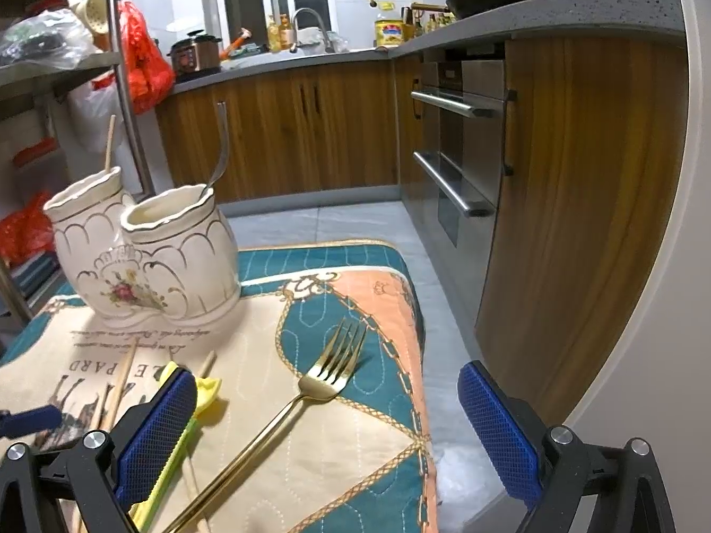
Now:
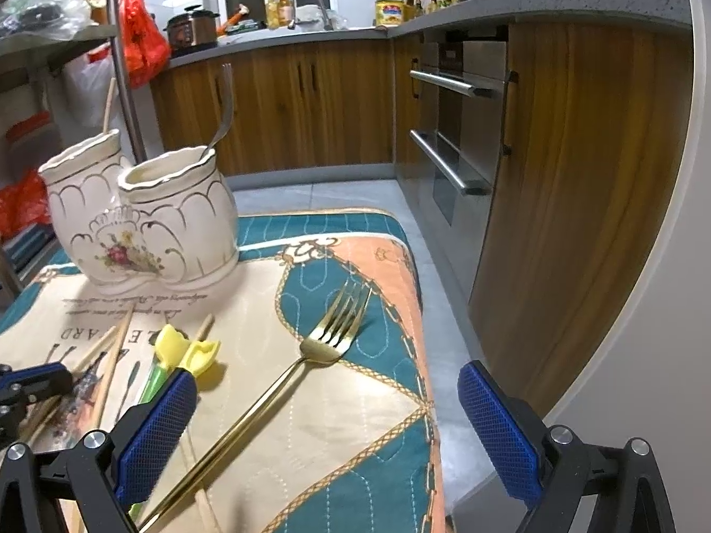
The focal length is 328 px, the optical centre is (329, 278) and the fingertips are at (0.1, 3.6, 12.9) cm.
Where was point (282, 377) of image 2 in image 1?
[281, 414]
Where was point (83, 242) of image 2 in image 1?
[88, 279]
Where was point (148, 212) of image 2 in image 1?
[150, 253]
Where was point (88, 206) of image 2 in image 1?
[92, 244]
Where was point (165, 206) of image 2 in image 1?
[166, 246]
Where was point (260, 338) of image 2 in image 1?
[260, 374]
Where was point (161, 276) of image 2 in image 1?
[165, 312]
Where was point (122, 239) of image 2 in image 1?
[126, 277]
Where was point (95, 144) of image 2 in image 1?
[97, 184]
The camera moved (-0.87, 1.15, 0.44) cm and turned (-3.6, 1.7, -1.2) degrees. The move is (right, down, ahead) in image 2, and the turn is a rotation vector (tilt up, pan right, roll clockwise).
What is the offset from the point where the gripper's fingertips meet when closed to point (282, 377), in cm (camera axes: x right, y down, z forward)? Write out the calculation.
In image 1: (281, 414)
Lens distortion: too large to triangulate
Depth ~ 17.5 cm
Right of the camera ~ -2.6 cm
Down from the camera ~ 5.5 cm
From the fingertips = (right, down, depth) - fingertips = (-2.6, 5.5, 17.5) - (0.1, 3.6, 12.9) = (-2.7, 1.9, 4.6) cm
Between the fingers? no
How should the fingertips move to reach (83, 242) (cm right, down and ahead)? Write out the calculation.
In image 1: (88, 279)
Lens distortion: too large to triangulate
Depth ~ 20.5 cm
Right of the camera ~ -19.6 cm
Down from the camera ~ -2.8 cm
From the fingertips = (right, down, depth) - fingertips = (-19.6, -2.8, 20.5) - (0.1, 3.6, 12.9) = (-19.7, -6.4, 7.6) cm
Between the fingers? no
